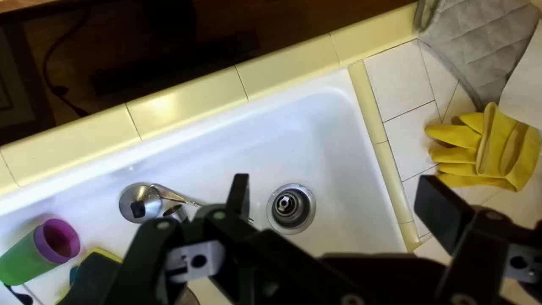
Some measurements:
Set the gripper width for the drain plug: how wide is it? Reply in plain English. The drain plug has a width of 0.107 m.
